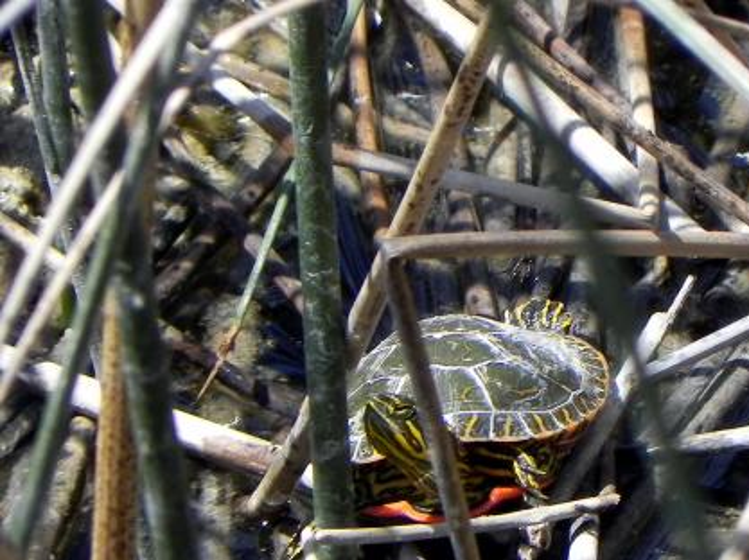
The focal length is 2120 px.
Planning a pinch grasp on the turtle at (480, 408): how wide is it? About 0.097m.
